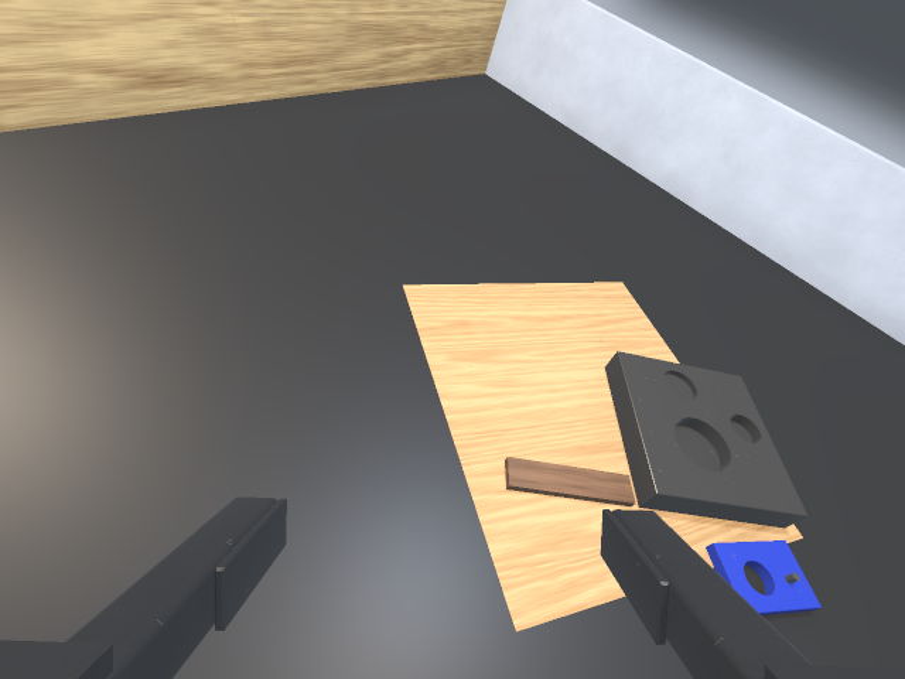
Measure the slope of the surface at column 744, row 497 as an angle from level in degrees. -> Around 0°
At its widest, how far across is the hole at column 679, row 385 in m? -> Around 0.033 m
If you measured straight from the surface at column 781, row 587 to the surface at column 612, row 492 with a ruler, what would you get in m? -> Around 0.128 m
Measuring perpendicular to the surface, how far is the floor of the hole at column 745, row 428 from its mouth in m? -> Around 0.010 m
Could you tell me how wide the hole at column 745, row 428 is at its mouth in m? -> Around 0.028 m
